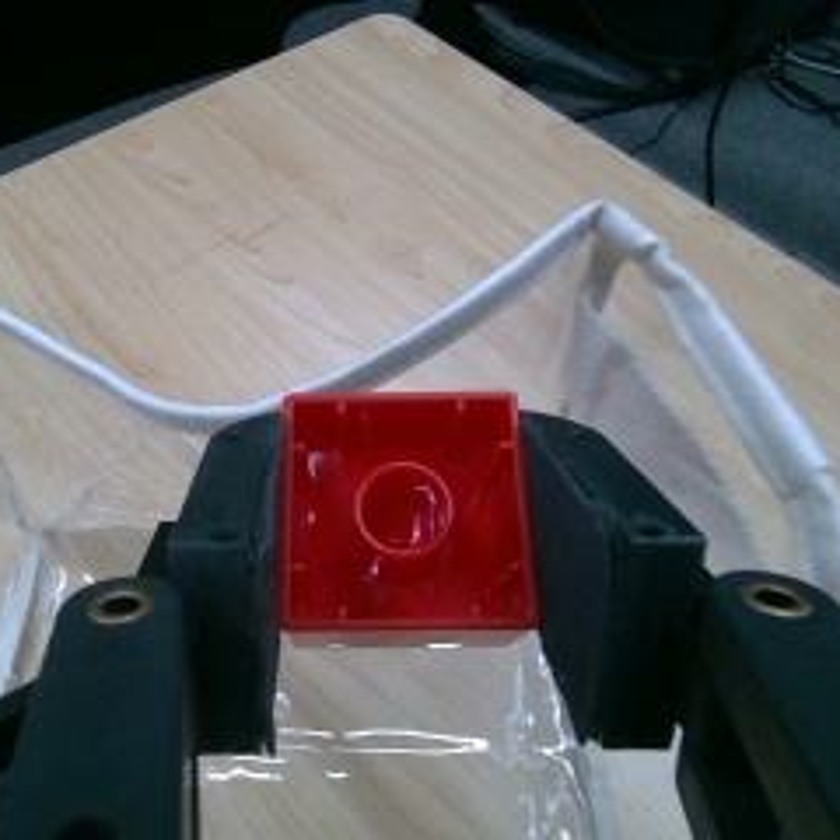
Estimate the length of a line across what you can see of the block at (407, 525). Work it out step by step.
True size ~ 3.0 cm
Endpoints: (407, 393), (407, 628)
Apparent size = 628 - 393 = 235 px
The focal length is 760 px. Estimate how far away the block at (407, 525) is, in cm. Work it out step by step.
Depth = focal length * true size / apparent size = 760 * 3.0 / 235 = 9.7 cm
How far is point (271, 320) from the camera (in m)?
0.434
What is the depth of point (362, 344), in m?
0.422
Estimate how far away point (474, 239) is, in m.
0.465
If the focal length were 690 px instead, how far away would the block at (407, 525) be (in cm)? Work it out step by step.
Depth = focal length * true size / apparent size = 690 * 3.0 / 235 = 8.8 cm
